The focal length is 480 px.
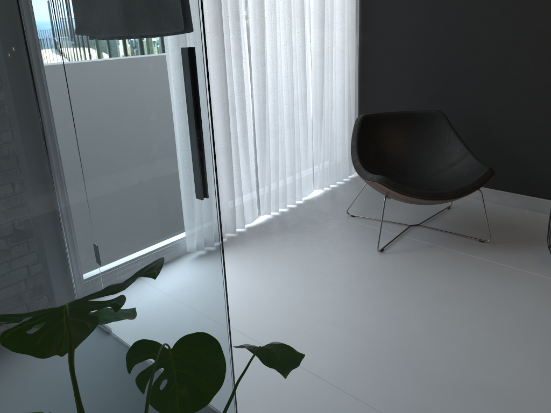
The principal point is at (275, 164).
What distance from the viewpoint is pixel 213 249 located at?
4.62 ft

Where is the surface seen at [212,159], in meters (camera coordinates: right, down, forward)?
(-0.18, -0.01, 1.34)

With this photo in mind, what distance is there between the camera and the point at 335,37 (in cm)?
354

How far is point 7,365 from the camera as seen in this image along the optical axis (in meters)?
1.01

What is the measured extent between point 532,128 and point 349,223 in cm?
134

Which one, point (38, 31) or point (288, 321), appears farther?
point (288, 321)

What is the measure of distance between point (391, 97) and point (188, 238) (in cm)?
276

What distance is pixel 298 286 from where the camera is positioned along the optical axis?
2.46m

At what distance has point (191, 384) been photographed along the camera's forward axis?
98 centimetres

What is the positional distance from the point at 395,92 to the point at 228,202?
5.30 feet

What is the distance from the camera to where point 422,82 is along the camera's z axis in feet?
11.6

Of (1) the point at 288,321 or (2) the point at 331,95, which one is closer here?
(1) the point at 288,321

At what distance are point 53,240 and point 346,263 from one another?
1.89 meters

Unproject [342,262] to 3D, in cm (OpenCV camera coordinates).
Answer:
(38, 56, 268)

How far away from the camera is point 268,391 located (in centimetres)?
178

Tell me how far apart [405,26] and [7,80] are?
3096 mm

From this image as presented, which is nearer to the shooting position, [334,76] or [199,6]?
[199,6]

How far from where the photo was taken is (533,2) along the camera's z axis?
2.92 metres

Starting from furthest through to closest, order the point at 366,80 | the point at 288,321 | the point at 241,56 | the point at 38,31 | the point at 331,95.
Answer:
the point at 366,80, the point at 331,95, the point at 241,56, the point at 288,321, the point at 38,31

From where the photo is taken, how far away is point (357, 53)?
3810 mm

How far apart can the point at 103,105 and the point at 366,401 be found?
1378 millimetres

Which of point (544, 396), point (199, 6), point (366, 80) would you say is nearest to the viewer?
point (199, 6)

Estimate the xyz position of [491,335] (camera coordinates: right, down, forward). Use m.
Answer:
(0.92, 0.73, 2.02)
